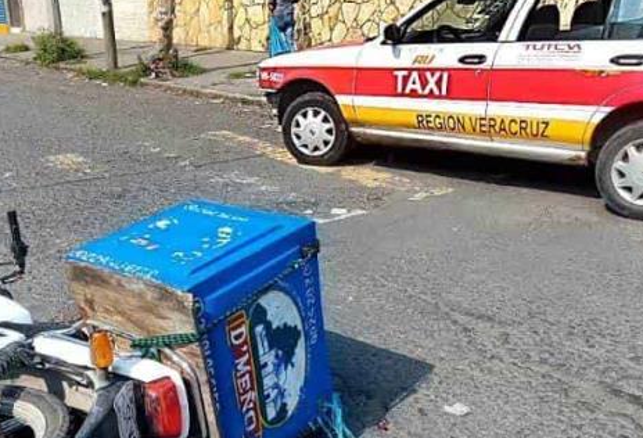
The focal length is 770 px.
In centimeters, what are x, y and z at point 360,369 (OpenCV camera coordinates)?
(17, 69, 350)

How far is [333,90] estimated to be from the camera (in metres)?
7.01

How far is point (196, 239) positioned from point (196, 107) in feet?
28.2

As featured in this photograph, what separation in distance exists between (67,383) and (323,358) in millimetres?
979

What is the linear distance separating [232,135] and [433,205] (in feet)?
11.4

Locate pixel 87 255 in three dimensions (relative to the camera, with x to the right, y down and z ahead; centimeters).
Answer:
(-79, 12, 250)

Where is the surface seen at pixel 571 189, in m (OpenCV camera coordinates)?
(1.96, -0.21, 6.52)

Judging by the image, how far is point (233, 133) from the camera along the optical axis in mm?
8948

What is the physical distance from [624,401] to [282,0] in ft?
35.5

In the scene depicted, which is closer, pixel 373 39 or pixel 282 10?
pixel 373 39

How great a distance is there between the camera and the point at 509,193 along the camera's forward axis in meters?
6.41

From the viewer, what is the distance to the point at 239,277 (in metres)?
2.42

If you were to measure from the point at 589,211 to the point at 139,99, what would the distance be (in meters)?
7.76

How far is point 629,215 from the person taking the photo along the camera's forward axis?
572 centimetres

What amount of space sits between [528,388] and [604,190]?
280 centimetres

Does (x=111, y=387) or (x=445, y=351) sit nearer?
(x=111, y=387)

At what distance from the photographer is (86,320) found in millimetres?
2593

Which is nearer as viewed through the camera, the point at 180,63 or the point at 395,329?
the point at 395,329

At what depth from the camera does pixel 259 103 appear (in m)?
10.8

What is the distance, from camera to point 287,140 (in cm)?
743

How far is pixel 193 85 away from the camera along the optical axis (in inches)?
487

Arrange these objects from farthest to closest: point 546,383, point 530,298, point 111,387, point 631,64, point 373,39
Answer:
1. point 373,39
2. point 631,64
3. point 530,298
4. point 546,383
5. point 111,387

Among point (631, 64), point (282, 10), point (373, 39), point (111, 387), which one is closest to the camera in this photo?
point (111, 387)
